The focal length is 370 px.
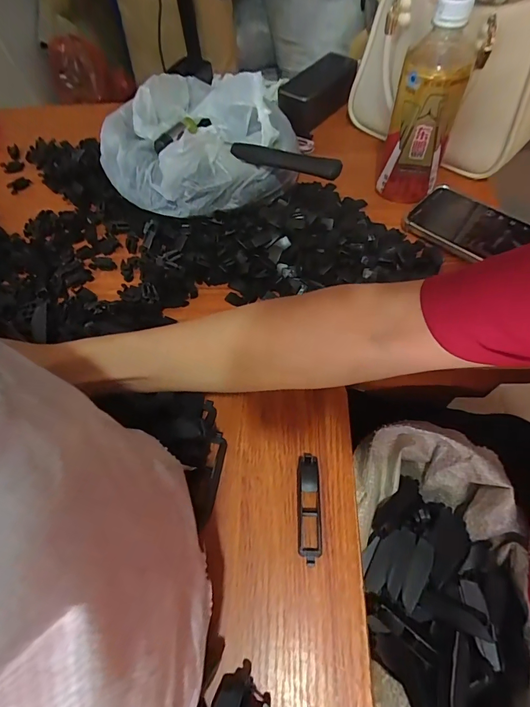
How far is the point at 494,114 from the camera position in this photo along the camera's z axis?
40.0 centimetres

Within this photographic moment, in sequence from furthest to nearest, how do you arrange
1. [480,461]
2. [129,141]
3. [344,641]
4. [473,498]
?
[129,141], [473,498], [480,461], [344,641]

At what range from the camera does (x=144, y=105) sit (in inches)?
18.55

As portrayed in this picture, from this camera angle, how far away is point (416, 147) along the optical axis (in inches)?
15.67

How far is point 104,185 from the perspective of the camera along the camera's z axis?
46.7 cm

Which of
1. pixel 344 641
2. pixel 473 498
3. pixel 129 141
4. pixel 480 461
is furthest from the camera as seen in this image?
pixel 129 141

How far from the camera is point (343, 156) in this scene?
20.93 inches

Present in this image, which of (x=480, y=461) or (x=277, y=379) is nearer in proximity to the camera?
(x=277, y=379)

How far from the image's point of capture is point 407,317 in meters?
0.231

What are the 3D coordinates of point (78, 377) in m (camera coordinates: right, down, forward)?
(-0.126, 0.016, 0.252)

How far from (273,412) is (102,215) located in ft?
1.065

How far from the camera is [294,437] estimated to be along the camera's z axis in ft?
1.059

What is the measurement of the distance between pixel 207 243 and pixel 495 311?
0.304 m

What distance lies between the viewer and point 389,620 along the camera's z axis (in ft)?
1.166

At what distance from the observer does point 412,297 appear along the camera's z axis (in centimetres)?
23.2

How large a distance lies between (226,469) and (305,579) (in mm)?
100

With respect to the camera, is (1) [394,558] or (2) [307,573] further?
(1) [394,558]

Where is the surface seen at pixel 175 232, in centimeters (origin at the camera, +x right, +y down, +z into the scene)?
(-10.1, -13.7, 42.4)

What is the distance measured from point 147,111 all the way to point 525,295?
492 mm

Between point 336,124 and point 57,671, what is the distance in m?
0.623

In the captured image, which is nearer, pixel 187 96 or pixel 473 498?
pixel 473 498

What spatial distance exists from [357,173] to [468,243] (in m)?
0.183

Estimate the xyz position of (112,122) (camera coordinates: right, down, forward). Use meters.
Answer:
(-0.189, -0.287, 0.463)
